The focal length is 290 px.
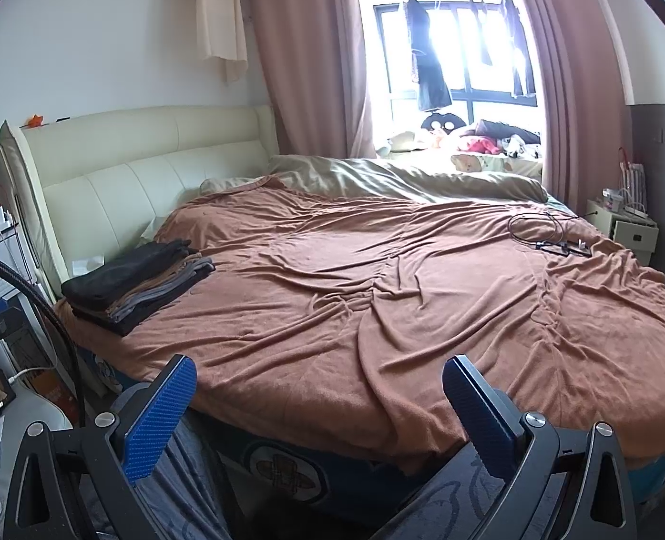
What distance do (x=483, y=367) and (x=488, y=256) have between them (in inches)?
16.92

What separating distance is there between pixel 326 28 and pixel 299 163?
0.978 metres

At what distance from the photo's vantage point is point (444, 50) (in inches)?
65.84

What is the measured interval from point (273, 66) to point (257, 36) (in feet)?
1.013

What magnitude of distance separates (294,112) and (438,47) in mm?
1161

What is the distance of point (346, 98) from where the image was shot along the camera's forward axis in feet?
5.426

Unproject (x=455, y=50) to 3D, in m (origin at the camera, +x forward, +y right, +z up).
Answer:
(1.654, 0.935, 1.638)

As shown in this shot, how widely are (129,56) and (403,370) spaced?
5.605 ft

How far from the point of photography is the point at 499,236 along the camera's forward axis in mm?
787

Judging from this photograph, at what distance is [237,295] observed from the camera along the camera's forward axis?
61.4 centimetres

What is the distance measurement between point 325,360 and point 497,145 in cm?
192.5

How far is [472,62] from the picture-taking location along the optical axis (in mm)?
1691

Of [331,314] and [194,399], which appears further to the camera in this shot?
[331,314]

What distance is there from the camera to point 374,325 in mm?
459

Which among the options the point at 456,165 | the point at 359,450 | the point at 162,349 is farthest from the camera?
the point at 456,165

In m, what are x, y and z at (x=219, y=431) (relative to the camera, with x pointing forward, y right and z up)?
(0.436, -0.193, -0.277)

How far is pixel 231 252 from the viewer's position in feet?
3.014

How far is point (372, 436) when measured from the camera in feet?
0.986

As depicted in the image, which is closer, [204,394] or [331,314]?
[204,394]

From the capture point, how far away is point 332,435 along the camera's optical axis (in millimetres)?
318

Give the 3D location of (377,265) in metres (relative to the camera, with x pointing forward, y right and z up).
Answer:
(0.698, 0.106, 0.011)

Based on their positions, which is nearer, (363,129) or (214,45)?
(214,45)

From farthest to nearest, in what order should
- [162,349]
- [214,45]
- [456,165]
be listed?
[456,165] > [214,45] > [162,349]
